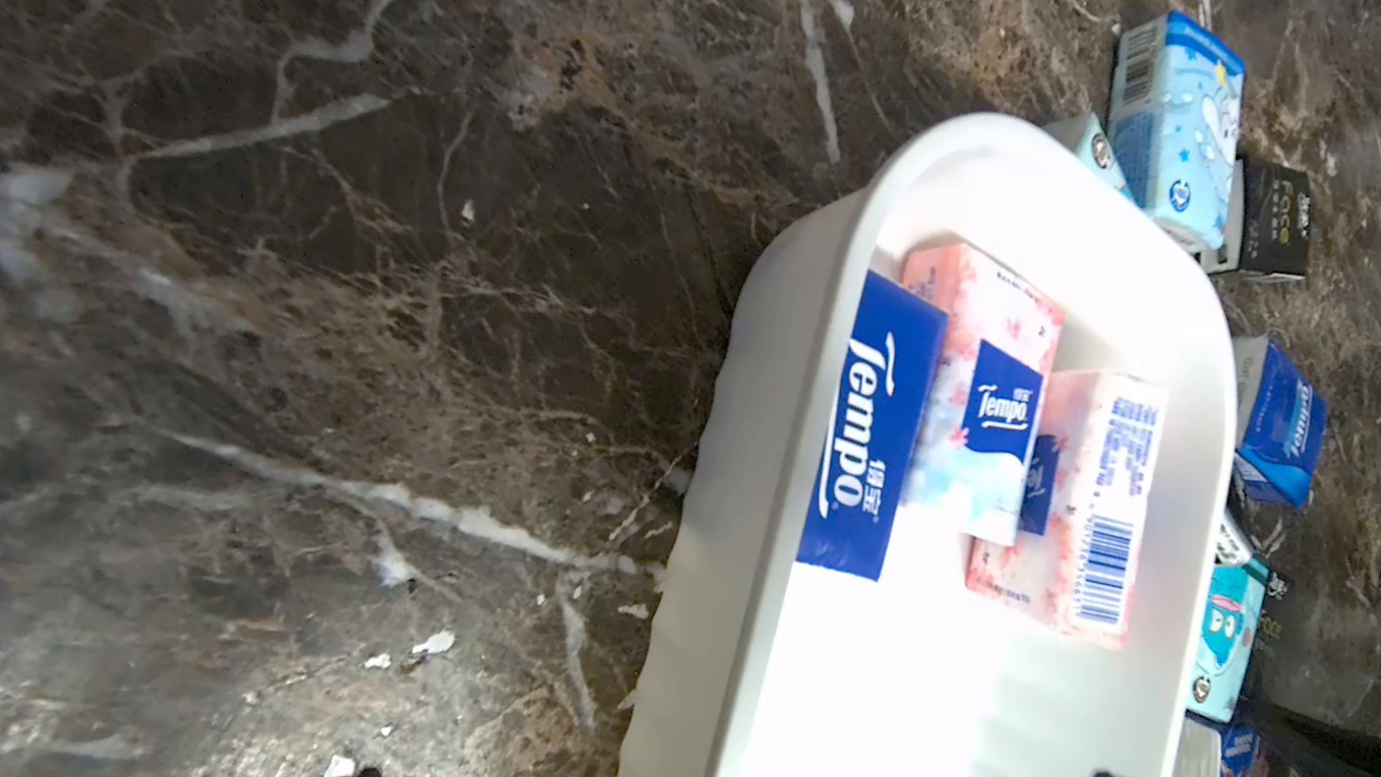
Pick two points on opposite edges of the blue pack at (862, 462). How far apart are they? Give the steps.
Physical span ≈ 6.9 cm
Opposite edges: (834, 570), (908, 292)
Span in pixels = √((908 − 834)² + (570 − 292)²) = 288 px
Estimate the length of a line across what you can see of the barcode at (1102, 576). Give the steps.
Physical span ≈ 2.8 cm
Opposite edges: (1096, 622), (1110, 519)
Span in pixels = √((1110 − 1096)² + (622 − 519)²) = 104 px
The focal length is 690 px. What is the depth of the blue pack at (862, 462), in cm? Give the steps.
Depth = focal length × physical span ÷ span in pixels = 690 × 6.9 ÷ 288 = 16.5 cm
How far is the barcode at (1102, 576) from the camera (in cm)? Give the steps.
Depth = focal length × physical span ÷ span in pixels = 690 × 2.8 ÷ 104 = 18.6 cm
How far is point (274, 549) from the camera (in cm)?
14.0
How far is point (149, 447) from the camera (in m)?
0.129
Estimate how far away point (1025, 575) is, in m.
0.211
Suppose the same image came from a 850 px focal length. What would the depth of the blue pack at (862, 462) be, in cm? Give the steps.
Depth = focal length × physical span ÷ span in pixels = 850 × 6.9 ÷ 288 = 20.4 cm
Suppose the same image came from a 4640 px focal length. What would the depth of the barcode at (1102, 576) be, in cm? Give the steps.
Depth = focal length × physical span ÷ span in pixels = 4640 × 2.8 ÷ 104 = 124.9 cm
